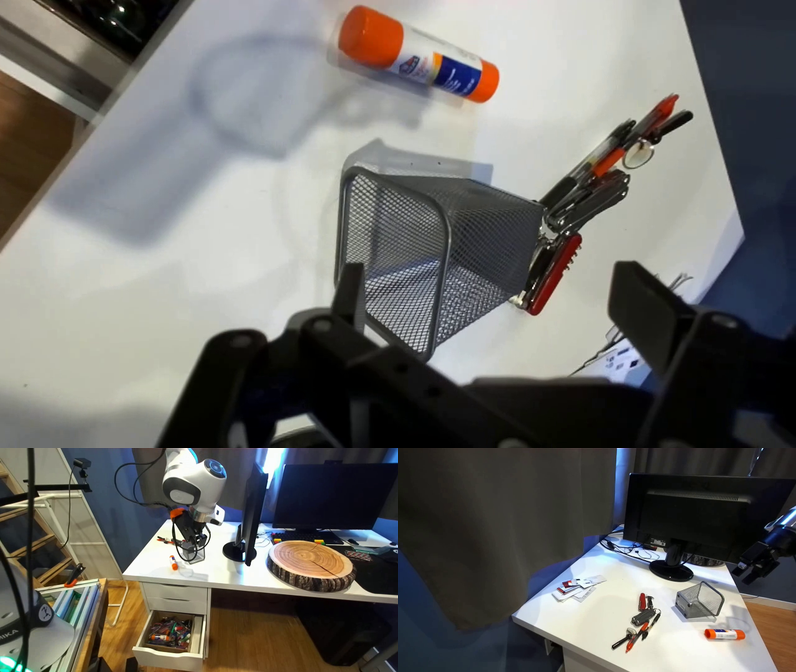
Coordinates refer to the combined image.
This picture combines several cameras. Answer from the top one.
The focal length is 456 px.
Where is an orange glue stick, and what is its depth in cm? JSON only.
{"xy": [418, 56], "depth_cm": 26.2}
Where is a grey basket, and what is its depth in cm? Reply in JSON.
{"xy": [488, 239], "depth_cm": 26.7}
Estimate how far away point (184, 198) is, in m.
0.247
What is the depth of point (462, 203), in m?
0.255
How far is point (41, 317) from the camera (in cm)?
23.0
